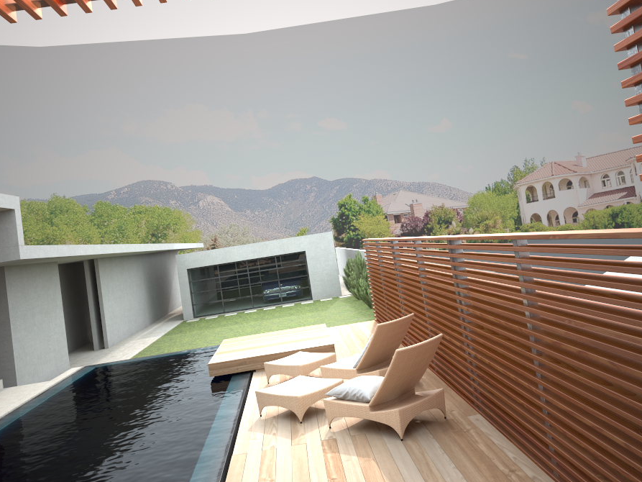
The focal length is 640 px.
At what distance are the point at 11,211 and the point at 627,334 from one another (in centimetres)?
1094

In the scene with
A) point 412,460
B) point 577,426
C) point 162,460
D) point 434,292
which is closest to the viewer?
point 577,426

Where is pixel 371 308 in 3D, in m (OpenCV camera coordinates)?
(1.65, 2.20, 21.31)

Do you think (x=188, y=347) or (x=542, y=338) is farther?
(x=188, y=347)

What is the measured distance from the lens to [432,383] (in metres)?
7.86

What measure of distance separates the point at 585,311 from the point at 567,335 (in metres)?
0.35

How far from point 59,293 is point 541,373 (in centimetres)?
1541

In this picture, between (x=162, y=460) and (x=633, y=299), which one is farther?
(x=162, y=460)

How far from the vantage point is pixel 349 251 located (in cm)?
3186

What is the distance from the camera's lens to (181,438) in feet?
23.4

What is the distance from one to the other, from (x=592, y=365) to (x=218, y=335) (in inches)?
682

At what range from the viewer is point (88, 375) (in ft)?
40.6

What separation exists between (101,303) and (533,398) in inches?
733

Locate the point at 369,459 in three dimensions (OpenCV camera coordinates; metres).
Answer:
(0.41, 1.85, 5.63)

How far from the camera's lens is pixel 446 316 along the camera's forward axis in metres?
7.09

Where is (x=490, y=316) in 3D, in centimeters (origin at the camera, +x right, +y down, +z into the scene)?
(144, 63, 551)

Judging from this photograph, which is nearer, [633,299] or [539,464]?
[633,299]

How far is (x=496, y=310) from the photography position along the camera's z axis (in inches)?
209

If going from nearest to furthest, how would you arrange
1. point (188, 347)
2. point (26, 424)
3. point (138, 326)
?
point (26, 424), point (188, 347), point (138, 326)

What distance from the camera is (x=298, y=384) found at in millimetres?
7624

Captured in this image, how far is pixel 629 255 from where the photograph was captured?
309 centimetres

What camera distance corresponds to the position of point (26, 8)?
8.50 feet

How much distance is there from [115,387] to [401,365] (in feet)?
20.9
